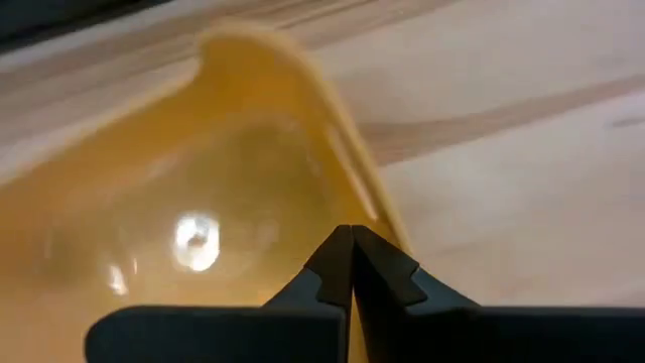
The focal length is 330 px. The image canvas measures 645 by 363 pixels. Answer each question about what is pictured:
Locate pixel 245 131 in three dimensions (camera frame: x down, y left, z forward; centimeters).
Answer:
(-2.3, 3.4, 14.0)

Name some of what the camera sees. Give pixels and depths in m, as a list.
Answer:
- yellow tray (202,182): 0.141 m

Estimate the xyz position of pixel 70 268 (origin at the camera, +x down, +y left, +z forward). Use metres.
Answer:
(0.037, 0.114, 0.144)

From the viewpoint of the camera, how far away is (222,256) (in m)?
0.14

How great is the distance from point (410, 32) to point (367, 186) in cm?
6.7

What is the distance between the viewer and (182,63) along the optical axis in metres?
0.14

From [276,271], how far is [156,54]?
106 millimetres

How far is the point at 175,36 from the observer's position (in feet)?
0.45

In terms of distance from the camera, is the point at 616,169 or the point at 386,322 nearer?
the point at 386,322

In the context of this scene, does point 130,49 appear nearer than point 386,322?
No

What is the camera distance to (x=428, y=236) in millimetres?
143

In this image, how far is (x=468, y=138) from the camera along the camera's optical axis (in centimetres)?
14.0

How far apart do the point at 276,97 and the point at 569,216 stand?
0.453ft

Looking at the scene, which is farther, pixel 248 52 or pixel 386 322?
pixel 248 52

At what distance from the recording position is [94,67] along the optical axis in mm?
138

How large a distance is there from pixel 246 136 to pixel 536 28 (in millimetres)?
131

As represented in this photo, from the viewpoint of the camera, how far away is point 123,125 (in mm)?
138

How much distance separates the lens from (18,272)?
0.14 meters
